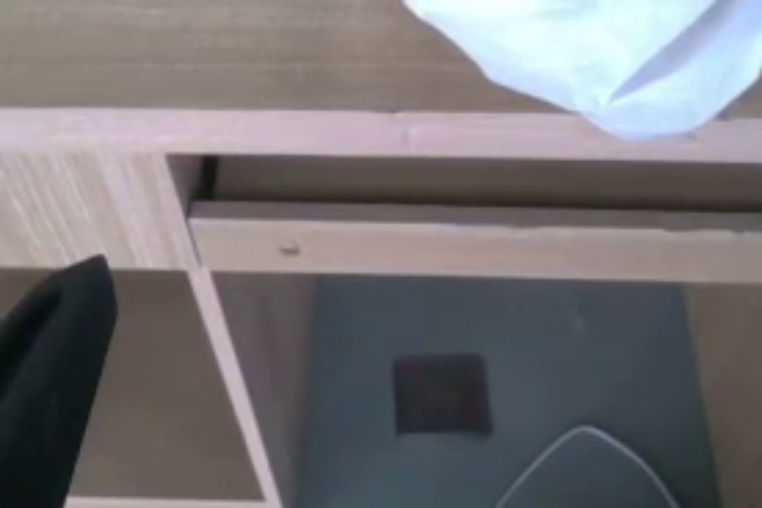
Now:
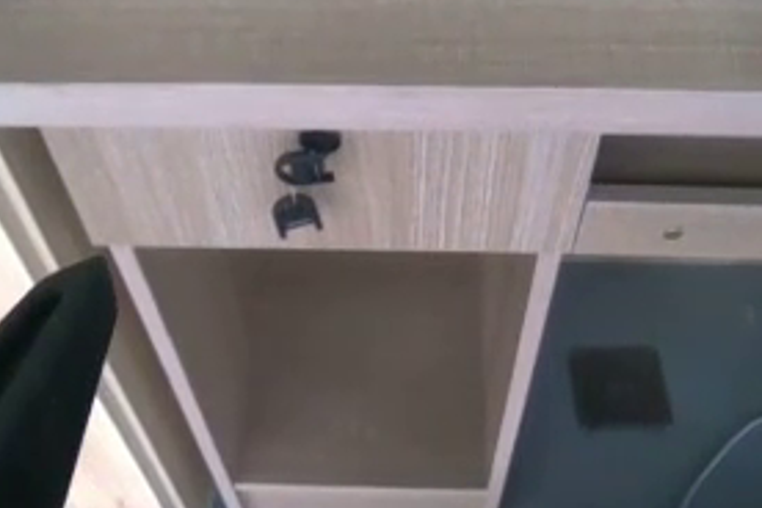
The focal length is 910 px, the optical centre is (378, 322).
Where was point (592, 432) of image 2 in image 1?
[407, 441]
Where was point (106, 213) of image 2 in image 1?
out of view
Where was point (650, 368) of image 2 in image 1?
[475, 377]
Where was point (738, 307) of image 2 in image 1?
[568, 317]
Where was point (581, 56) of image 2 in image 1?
[112, 75]
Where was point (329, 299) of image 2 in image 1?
[138, 310]
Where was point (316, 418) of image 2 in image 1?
[109, 429]
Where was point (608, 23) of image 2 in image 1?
[153, 42]
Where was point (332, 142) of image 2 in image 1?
out of view
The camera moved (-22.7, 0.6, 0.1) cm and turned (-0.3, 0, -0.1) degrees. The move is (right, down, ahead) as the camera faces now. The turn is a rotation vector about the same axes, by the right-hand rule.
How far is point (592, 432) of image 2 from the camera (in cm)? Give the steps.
Match in image 1: (407, 441)
Lens distortion: small
Without the rotation = (407, 441) rotated by (0.3, 0, 0.1) degrees = (407, 436)
Shift in x = 407 - 592 = -185 px
Pixels from centre = 407 - 378 = 29 px
Depth = (focal length * move right - pixels from centre * move ahead) / shift = (910 * (-22.7) - 29 * 0.1) / (-185) = (-20657 - 2.9) / (-185) = -20659.9 / (-185) = 111.7 cm
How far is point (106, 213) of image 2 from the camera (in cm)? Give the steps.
Match in image 1: out of view, so can't triangulate
Depth ~ 53.8 cm
